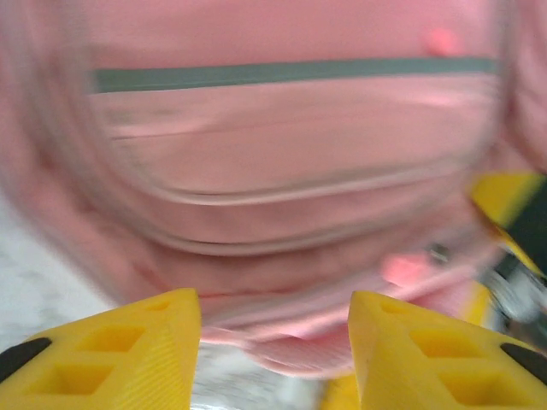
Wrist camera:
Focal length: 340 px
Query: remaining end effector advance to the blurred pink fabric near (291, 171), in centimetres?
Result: 8.4
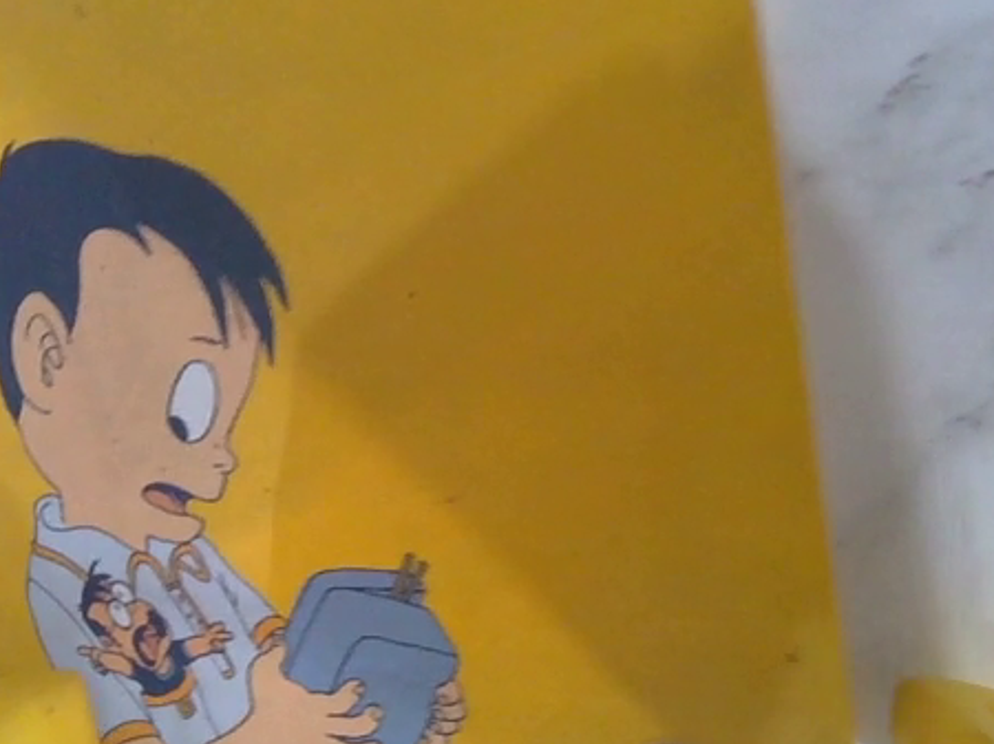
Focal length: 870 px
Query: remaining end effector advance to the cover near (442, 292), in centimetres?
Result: 2.7
